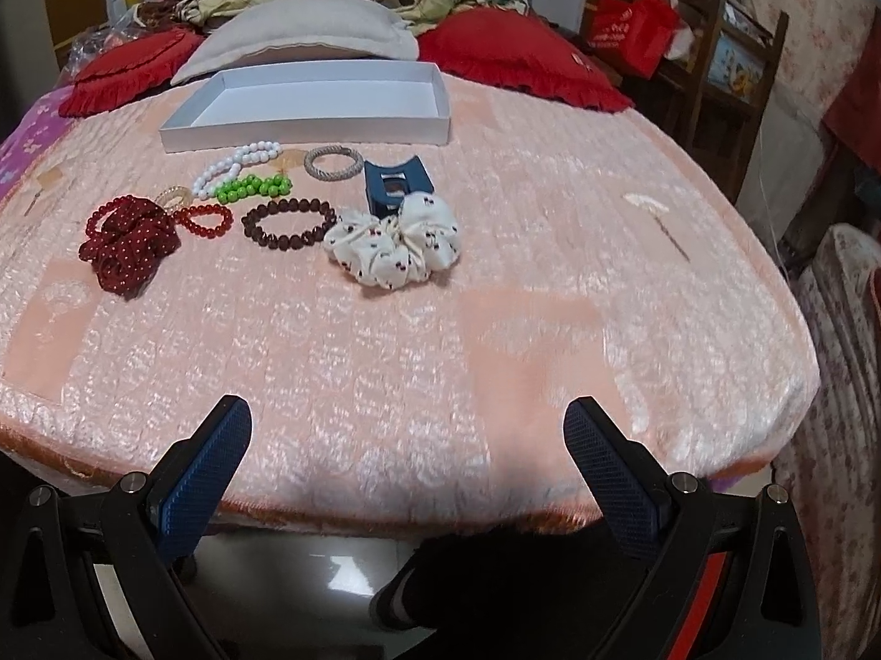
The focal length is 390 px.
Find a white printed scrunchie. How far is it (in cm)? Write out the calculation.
Location: (395, 249)
Opposite edges: (330, 259), (457, 226)
Size in pixels = √((457 − 330)² + (259 − 226)²) = 131 px
Physical size ≈ 8.8 cm
Distance = focal length × physical size ÷ size in pixels = 390 × 8.8 ÷ 131 = 26.2 cm
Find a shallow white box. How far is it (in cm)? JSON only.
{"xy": [305, 128], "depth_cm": 37.0}
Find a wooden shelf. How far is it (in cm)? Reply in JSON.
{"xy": [699, 80], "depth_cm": 75.2}
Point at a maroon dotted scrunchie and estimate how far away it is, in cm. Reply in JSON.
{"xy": [127, 243], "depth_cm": 24.1}
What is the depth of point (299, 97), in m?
0.47
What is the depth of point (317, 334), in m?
0.23
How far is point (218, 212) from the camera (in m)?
0.31
